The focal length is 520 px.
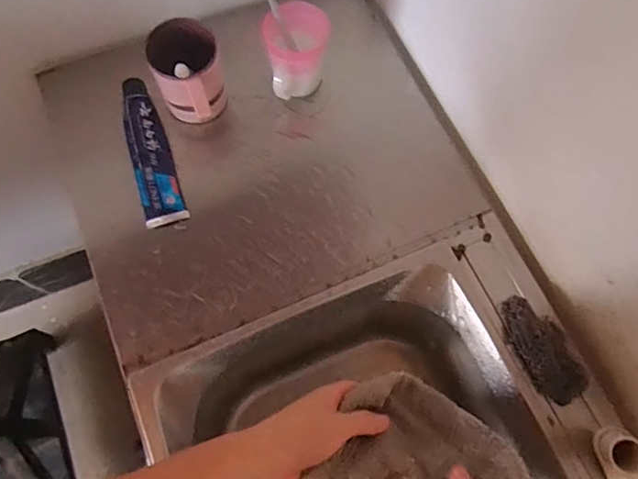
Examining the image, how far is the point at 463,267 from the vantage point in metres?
0.627

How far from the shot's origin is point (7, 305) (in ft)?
4.346

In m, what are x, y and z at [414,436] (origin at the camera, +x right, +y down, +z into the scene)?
(0.088, 0.180, 0.479)

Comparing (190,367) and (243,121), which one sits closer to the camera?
(190,367)

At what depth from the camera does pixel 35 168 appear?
108.0 centimetres

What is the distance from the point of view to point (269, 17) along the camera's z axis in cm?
63.3

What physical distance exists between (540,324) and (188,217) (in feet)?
1.396

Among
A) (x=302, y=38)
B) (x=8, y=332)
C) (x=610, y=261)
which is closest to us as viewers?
(x=610, y=261)

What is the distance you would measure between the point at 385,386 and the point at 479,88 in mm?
385

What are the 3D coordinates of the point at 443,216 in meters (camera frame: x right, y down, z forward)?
(0.157, -0.030, 0.652)

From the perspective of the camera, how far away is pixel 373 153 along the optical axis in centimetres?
67.8

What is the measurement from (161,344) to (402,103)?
1.433 ft

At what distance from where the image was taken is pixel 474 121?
65.8 centimetres

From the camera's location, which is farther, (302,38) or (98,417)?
(98,417)

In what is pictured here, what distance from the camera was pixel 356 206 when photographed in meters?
0.651

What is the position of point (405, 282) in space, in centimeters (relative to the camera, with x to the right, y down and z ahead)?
(10.1, 5.0, 60.6)

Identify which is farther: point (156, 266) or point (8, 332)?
point (8, 332)

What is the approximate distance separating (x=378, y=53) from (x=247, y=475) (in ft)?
1.895

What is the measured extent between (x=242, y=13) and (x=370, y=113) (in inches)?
10.39

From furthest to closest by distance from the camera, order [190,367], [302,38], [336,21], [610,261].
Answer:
[336,21] → [302,38] → [190,367] → [610,261]

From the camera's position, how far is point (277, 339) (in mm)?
632

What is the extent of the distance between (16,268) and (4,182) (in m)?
0.261

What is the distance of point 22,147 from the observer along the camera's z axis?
3.336 ft
